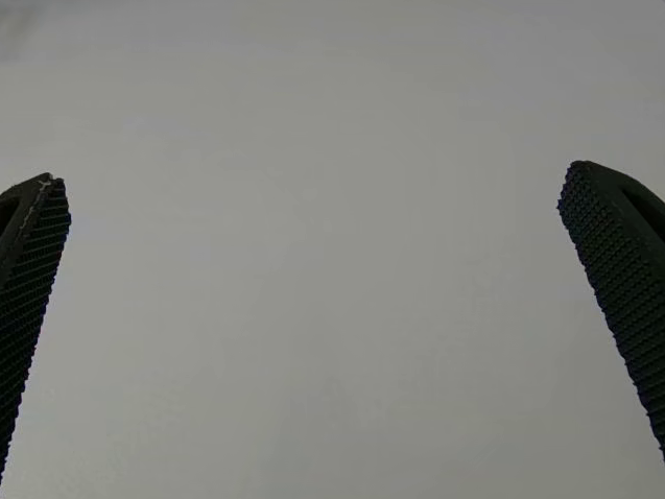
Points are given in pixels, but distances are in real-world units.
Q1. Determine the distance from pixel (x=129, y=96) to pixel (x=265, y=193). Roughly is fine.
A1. 138 millimeters.

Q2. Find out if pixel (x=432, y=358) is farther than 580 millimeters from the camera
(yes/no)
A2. No.

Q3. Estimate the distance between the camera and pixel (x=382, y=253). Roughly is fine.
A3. 321 millimeters.

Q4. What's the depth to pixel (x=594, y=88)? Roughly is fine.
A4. 417 millimeters.

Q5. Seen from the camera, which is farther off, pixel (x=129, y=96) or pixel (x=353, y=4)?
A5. Pixel (x=353, y=4).

